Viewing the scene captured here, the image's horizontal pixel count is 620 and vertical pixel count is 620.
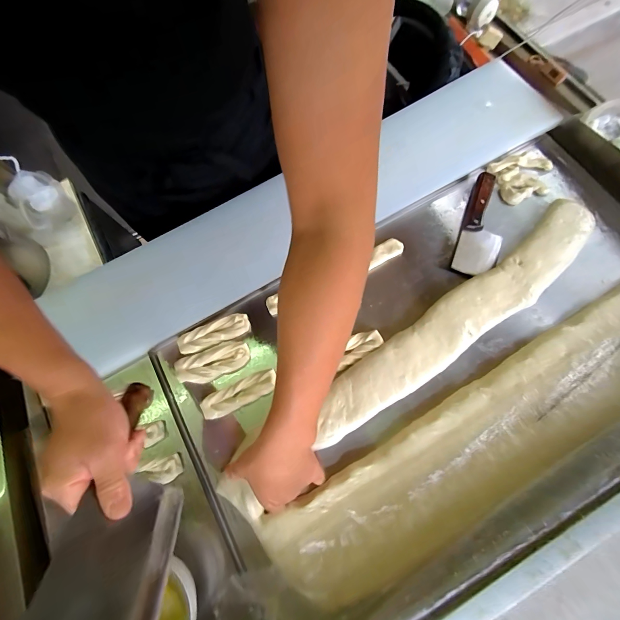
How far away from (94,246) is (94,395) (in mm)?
974

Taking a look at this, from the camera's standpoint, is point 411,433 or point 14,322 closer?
point 14,322

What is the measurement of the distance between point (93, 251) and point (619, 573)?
251.8cm

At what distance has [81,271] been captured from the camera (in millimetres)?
1044

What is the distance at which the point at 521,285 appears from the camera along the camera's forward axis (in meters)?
0.497

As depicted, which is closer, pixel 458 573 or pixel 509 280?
pixel 458 573

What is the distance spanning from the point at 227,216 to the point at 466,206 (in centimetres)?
46.6

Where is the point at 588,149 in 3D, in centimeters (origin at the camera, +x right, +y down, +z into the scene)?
(55.7, -32.1, 63.0)

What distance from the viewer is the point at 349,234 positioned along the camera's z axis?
0.814ft

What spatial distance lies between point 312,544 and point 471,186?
0.642 meters

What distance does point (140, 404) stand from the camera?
365 millimetres

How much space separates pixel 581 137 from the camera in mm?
650

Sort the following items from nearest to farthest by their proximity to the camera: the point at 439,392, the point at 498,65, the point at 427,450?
the point at 427,450, the point at 439,392, the point at 498,65

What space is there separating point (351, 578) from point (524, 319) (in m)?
0.443

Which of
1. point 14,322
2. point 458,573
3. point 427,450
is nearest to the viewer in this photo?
point 14,322

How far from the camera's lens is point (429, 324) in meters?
0.481

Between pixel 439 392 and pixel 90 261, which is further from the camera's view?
pixel 90 261

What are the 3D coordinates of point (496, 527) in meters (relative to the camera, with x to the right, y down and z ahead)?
(0.211, 0.247, 0.358)

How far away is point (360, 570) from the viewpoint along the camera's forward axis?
0.380m

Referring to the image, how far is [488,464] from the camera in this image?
1.379 feet

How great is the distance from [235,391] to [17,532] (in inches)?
15.80

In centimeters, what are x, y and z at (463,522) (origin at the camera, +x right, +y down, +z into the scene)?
(18.3, 25.4, 37.6)

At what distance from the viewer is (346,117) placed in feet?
0.690
